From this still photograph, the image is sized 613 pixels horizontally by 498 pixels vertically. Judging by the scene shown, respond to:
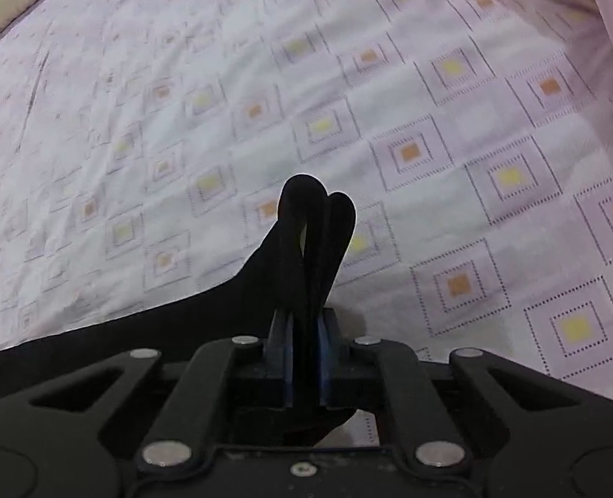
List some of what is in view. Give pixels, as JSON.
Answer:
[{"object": "bed", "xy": [230, 47]}, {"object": "pants", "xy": [294, 260]}]

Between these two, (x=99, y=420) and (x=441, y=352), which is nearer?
(x=99, y=420)

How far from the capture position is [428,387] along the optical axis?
79 millimetres

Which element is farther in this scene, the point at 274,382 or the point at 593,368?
the point at 593,368

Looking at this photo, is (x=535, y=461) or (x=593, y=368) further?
(x=593, y=368)

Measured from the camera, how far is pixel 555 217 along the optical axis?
160 millimetres

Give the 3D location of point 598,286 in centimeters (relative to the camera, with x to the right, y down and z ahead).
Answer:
(10.8, 1.5, 14.7)

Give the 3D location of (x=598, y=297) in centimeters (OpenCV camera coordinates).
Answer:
(10.8, 1.9, 14.6)

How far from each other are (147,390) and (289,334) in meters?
0.043

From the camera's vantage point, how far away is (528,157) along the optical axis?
0.171m

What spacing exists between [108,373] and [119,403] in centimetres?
1.4

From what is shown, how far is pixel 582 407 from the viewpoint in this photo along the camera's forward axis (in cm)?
6.4

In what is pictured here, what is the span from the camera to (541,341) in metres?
0.150

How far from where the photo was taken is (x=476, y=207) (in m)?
0.175

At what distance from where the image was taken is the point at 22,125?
16.14 inches

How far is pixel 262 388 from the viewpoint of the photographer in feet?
0.310

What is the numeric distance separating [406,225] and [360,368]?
0.325 feet

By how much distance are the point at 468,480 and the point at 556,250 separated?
0.128 metres
